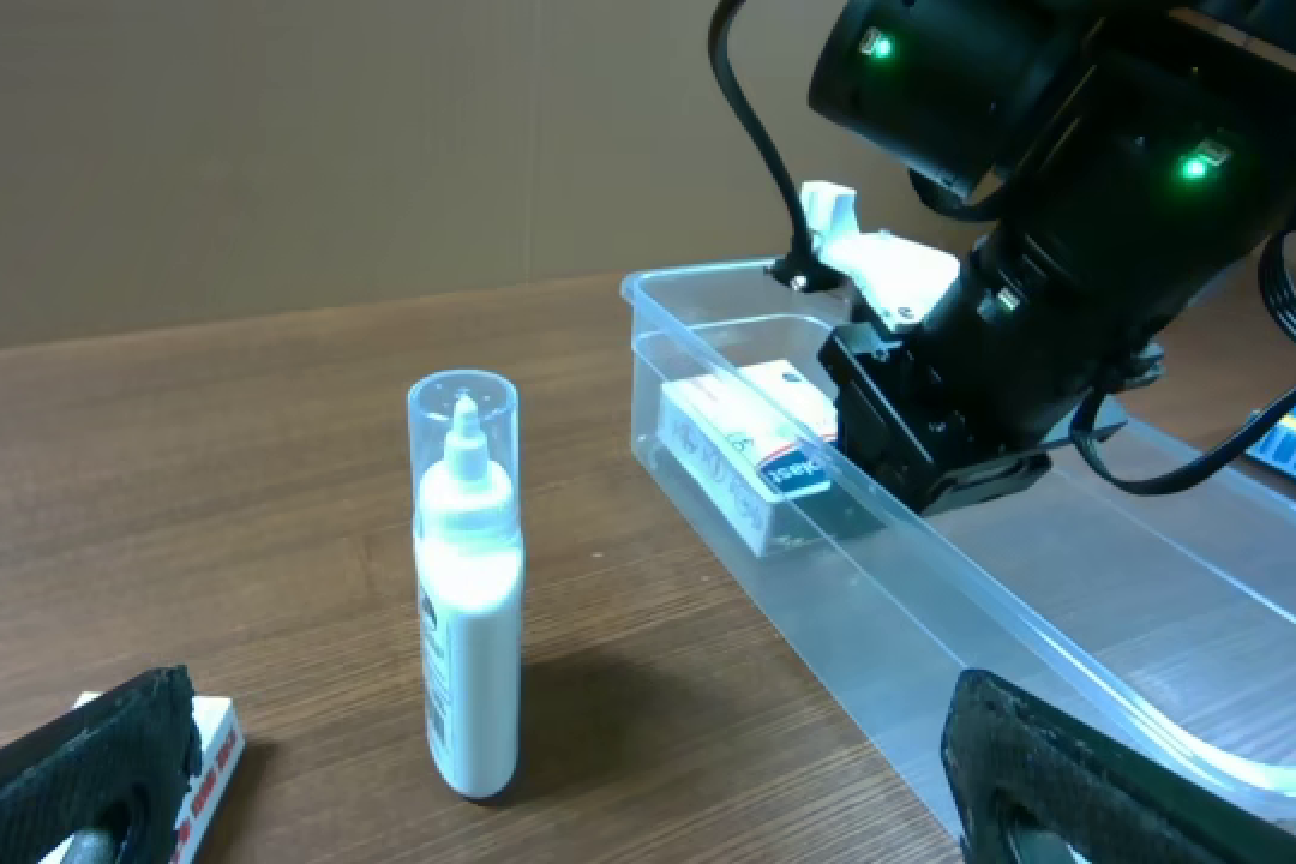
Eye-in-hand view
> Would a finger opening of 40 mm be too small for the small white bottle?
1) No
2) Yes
1)
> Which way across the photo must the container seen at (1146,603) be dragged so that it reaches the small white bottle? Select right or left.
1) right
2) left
2)
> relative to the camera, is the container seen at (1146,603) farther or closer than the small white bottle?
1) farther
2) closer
1)
